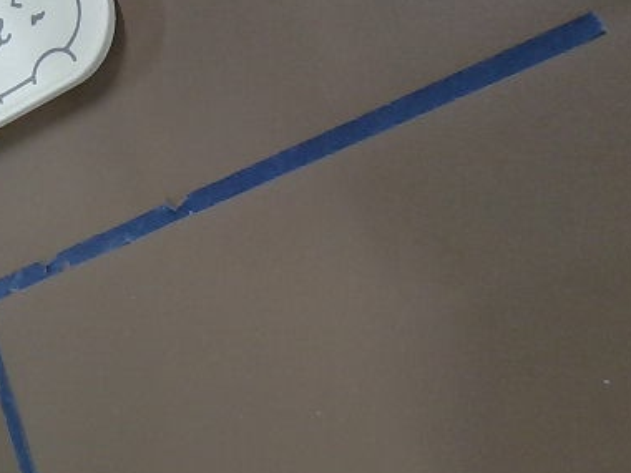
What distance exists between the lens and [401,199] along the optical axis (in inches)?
12.63

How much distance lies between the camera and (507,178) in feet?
1.01

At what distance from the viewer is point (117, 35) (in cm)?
35.8

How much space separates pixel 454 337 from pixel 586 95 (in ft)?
0.35

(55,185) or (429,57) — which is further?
(55,185)

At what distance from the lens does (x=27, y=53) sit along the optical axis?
1.222 ft

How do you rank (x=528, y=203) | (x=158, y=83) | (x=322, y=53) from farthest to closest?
(x=158, y=83), (x=322, y=53), (x=528, y=203)

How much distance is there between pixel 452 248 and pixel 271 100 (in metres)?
0.10

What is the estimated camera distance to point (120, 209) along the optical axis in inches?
14.35

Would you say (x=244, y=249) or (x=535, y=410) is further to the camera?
(x=244, y=249)

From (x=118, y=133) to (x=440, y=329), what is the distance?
17.4 cm

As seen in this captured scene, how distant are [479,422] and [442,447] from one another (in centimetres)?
1.9

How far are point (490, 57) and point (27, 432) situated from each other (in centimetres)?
28.9

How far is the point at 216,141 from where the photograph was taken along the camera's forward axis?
345 millimetres

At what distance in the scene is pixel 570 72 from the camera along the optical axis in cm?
29.6

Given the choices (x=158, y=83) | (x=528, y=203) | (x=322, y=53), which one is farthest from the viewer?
(x=158, y=83)

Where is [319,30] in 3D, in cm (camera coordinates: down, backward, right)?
(-8.8, -32.6, 0.2)

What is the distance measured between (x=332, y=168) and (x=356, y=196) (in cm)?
1.6

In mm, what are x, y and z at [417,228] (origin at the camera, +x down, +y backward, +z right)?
(-4, -320, 41)

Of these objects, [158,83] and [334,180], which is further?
[158,83]

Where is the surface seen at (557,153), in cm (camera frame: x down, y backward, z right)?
(-3.2, -30.0, 9.1)

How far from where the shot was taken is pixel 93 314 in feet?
1.22

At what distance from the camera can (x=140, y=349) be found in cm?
36.6
